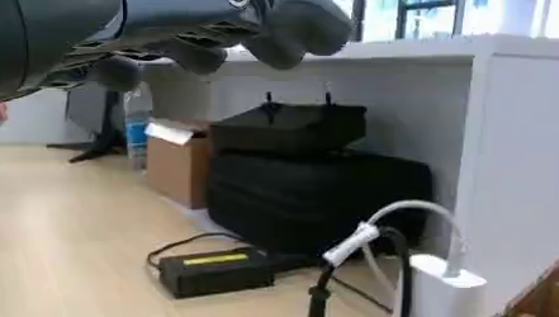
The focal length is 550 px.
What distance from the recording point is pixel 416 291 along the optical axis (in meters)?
0.367

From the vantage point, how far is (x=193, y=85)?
1165 mm

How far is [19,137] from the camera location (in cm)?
152.1

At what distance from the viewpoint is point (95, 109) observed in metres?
1.333

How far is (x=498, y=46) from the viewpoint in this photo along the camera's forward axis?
438 millimetres

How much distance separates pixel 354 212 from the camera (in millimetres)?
622

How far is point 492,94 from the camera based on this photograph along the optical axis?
44.8 centimetres

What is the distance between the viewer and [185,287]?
0.514 metres
